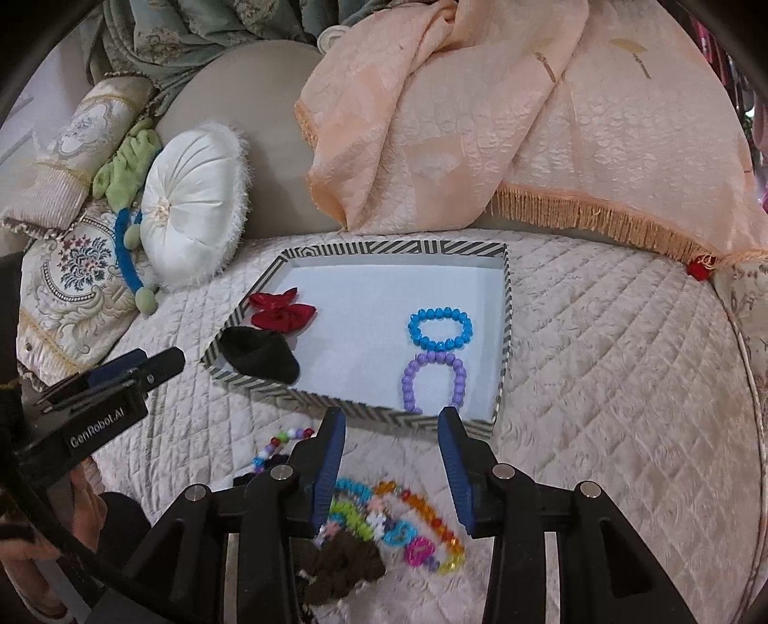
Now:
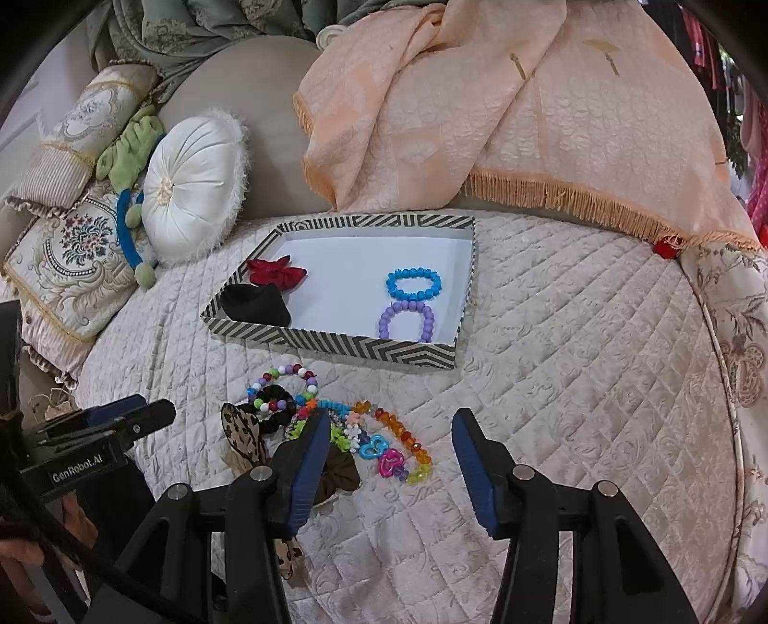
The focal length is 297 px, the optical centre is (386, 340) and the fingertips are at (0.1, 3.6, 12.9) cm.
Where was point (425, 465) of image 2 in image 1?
[457, 555]
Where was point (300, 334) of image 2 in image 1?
[310, 396]
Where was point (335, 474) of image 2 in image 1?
[357, 567]
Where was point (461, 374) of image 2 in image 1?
[498, 444]
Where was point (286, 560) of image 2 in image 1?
out of view
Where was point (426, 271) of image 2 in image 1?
[453, 311]
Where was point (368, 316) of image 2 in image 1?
[389, 372]
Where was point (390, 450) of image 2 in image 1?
[419, 537]
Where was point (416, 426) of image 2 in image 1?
[447, 510]
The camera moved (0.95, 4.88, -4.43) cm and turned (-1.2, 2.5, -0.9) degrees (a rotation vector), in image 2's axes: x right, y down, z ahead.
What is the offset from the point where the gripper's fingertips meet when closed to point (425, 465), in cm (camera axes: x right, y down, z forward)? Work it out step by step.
Match in image 1: (457, 555)
Lens distortion: too large to triangulate
Depth by eye ≈ 20.6 cm
Right of the camera ≈ 2.9 cm
Down from the camera ≈ 9.3 cm
Offset = (right, down, depth) - fingertips = (2.9, 9.3, 20.6) - (0.1, 3.6, 12.9) = (2.8, 5.7, 7.7) cm
Between the fingers? no
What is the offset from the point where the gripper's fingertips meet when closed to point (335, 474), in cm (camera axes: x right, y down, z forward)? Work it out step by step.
Match in image 1: (357, 567)
Lens distortion: too large to triangulate
Depth by eye ≈ 20.2 cm
Right of the camera ≈ -3.8 cm
Down from the camera ≈ 9.9 cm
Offset = (right, down, depth) - fingertips = (-3.8, 9.9, 20.2) - (0.1, 3.6, 12.9) = (-3.9, 6.3, 7.3) cm
Between the fingers? no
